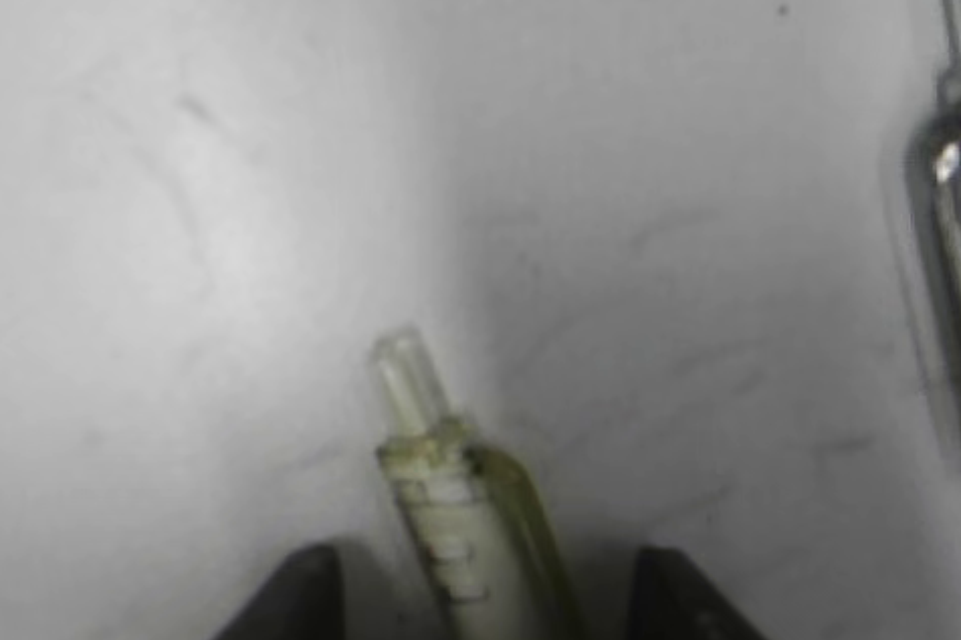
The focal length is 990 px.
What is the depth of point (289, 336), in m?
0.12
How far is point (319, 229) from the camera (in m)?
0.12
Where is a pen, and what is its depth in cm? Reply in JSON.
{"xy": [493, 602], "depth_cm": 11.5}
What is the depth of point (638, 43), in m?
0.11
